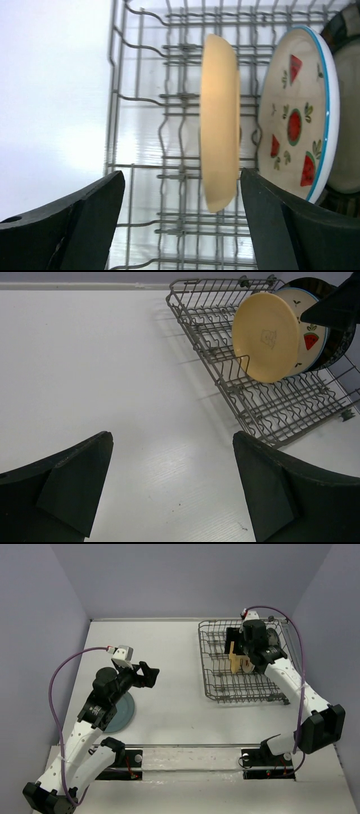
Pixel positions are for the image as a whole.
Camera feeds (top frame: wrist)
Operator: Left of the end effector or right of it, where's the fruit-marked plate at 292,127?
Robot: Right
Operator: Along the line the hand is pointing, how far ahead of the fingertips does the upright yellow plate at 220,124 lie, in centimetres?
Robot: 5.3 centimetres
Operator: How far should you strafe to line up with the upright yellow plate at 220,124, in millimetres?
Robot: Right: 30 millimetres
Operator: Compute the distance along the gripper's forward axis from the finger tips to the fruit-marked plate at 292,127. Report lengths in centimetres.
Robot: 10.1 centimetres
